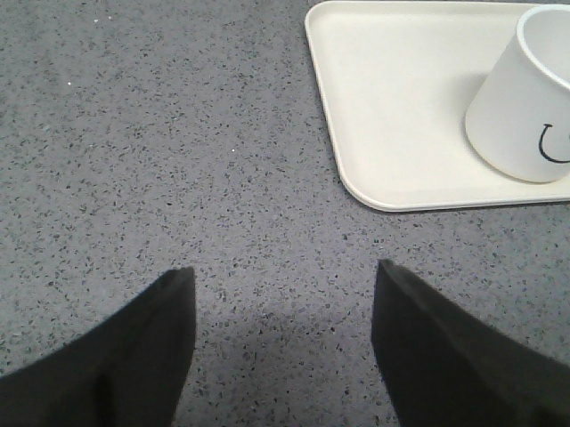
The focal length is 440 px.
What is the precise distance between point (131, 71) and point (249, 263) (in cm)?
18.4

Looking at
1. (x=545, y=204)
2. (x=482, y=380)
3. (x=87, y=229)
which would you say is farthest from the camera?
(x=545, y=204)

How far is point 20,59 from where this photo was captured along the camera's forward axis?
0.334m

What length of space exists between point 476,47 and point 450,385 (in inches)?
15.30

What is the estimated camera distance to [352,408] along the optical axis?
229 mm

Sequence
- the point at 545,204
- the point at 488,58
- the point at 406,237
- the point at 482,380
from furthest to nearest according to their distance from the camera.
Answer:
1. the point at 488,58
2. the point at 545,204
3. the point at 406,237
4. the point at 482,380

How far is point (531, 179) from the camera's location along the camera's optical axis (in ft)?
1.037

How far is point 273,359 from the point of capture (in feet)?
0.778

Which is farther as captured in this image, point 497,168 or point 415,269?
point 497,168

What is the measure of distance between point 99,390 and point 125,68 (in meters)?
0.316

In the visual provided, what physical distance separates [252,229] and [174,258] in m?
0.051

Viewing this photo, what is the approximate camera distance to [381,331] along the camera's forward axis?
0.365 feet

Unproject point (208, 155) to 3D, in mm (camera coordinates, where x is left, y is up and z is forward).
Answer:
(54, 27, 305)

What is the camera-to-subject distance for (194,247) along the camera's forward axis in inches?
10.50

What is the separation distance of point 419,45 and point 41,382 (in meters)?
0.395

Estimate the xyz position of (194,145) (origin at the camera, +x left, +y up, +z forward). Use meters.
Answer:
(0.064, 0.034, 0.308)

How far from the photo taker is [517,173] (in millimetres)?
315

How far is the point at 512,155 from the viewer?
30.3cm

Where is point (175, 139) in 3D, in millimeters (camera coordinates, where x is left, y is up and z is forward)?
(78, 39, 309)

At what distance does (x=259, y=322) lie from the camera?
0.810 ft

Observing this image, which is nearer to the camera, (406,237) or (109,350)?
(109,350)

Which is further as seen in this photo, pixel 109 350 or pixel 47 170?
pixel 47 170

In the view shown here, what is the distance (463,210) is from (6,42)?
366 millimetres
